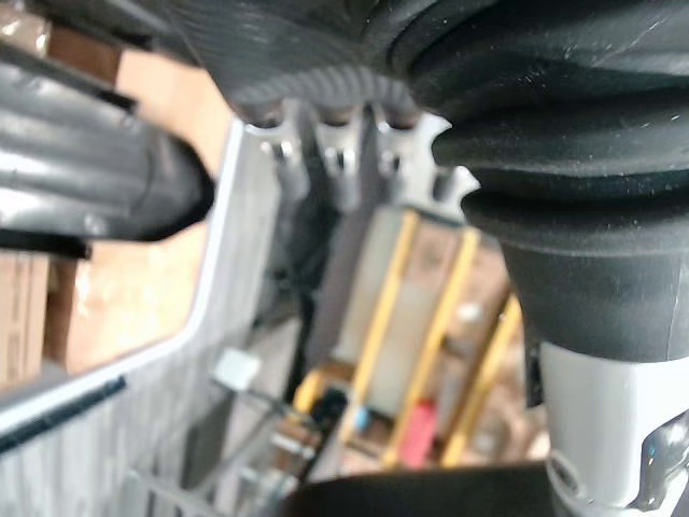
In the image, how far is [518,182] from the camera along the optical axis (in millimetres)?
68

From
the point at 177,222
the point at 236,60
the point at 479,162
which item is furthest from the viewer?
the point at 177,222

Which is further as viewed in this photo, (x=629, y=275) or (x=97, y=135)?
(x=97, y=135)

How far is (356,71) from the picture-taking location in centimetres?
9.3

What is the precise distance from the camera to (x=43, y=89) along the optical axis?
0.219 meters

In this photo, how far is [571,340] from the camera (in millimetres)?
76

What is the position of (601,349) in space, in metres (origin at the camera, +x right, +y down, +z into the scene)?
(0.053, 0.017, 0.071)

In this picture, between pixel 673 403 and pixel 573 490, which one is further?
pixel 573 490

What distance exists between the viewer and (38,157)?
0.751 feet

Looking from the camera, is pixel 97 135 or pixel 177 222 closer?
pixel 97 135

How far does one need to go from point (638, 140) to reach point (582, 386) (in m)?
0.056

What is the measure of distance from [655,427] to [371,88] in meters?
0.115

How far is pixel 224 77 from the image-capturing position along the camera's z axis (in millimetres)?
102

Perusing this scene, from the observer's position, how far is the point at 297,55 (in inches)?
3.42

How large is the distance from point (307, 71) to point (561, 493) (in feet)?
0.509

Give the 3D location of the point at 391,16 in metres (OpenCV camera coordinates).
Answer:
(0.007, -0.046, 0.060)

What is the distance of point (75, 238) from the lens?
0.279 m

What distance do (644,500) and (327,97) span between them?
0.142m

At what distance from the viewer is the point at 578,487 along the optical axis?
8.9cm

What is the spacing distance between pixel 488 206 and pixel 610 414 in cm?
5.5

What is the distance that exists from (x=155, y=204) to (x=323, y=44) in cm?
32.5

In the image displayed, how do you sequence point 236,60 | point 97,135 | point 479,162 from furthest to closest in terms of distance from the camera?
point 97,135, point 236,60, point 479,162

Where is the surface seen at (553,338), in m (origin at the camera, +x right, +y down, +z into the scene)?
(0.048, 0.017, 0.079)
